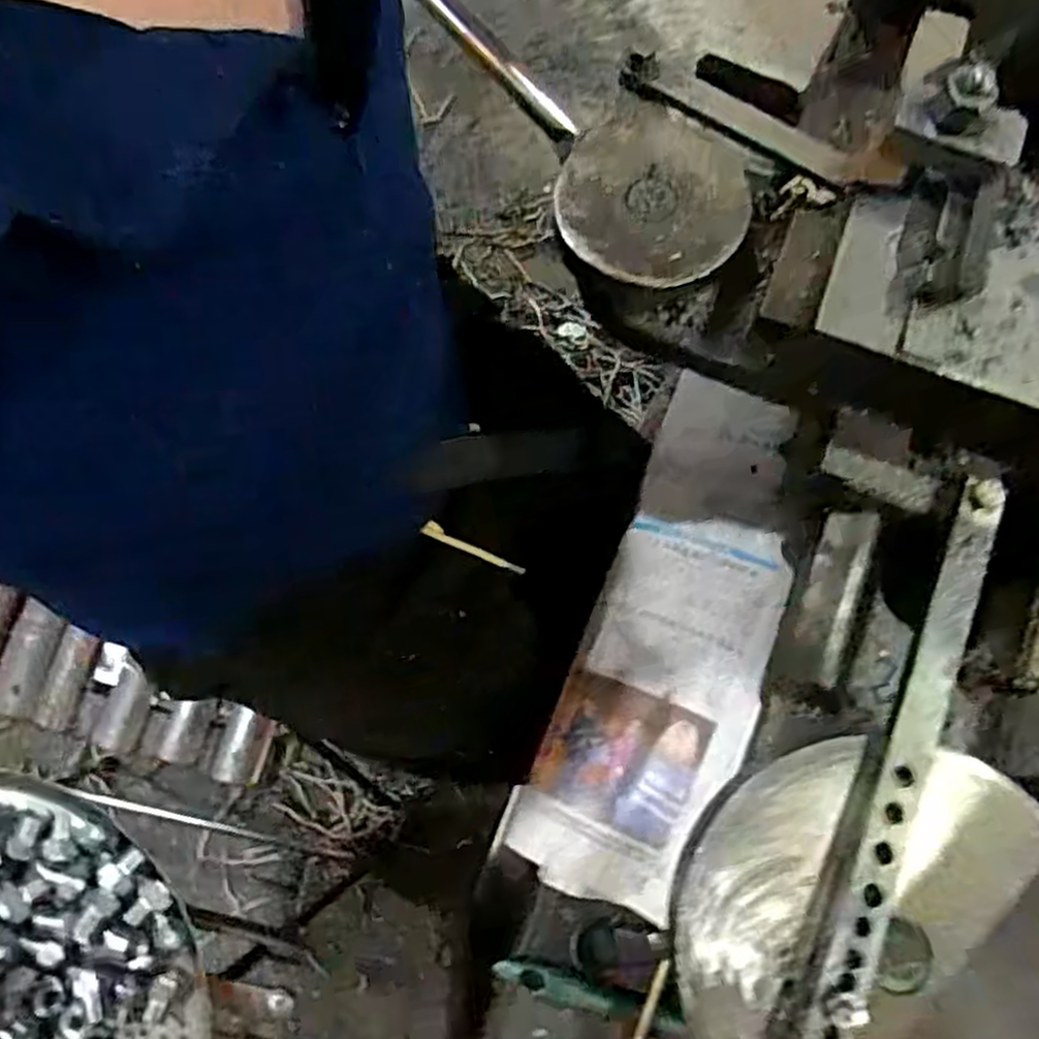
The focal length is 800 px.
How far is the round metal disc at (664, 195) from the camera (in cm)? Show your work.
Opposite edges: (552, 195), (752, 195)
Physical size ≈ 10.4 cm
Size in the image = 752 - 552 = 200 px
Depth = focal length · physical size / size in the image = 800 · 10.4 / 200 = 41.6 cm
